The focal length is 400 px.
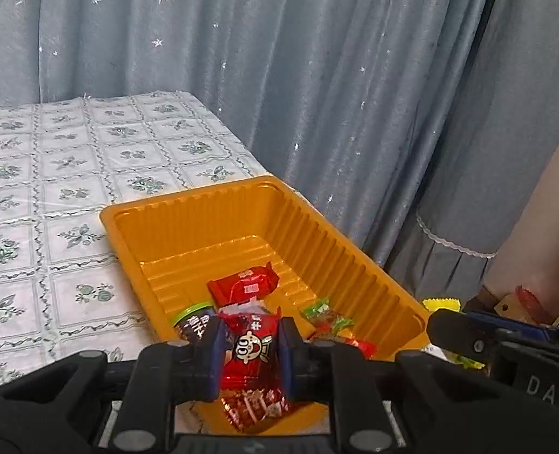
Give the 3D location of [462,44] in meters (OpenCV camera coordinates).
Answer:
(0.606, -0.593, 1.131)

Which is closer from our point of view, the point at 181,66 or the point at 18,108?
the point at 18,108

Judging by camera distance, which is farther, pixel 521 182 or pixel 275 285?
pixel 521 182

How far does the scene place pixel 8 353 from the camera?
284 millimetres

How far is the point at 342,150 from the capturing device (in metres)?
1.37

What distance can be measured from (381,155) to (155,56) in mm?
848

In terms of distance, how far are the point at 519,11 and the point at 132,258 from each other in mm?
1198

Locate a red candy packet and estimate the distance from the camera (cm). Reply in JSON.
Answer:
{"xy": [250, 345], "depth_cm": 14.0}

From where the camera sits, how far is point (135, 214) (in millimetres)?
389

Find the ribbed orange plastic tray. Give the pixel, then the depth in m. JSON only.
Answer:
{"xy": [242, 216], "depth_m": 0.475}

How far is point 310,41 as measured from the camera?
0.93m

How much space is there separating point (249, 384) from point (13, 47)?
799 mm

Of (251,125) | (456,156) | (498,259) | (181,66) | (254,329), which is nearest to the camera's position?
(254,329)

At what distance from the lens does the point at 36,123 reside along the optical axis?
620 mm

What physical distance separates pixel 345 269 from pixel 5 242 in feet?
1.24

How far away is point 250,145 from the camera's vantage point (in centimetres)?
114.2

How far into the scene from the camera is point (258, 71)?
1.01 metres

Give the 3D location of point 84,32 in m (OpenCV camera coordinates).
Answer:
(-0.410, -0.419, 0.719)

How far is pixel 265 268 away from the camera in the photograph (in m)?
0.40
